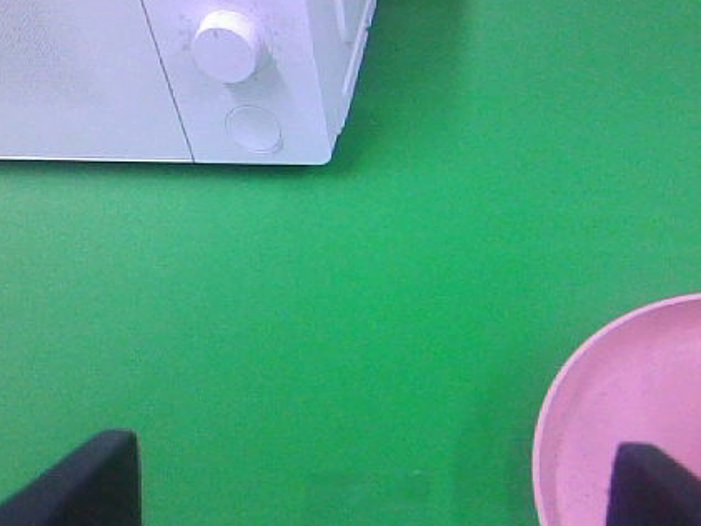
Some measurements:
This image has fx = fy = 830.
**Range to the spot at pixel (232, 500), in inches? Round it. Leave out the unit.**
15

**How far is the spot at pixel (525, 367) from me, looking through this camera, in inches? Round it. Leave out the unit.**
17

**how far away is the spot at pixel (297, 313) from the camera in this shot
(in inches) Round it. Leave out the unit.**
18

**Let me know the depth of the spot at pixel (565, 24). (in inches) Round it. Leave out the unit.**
25

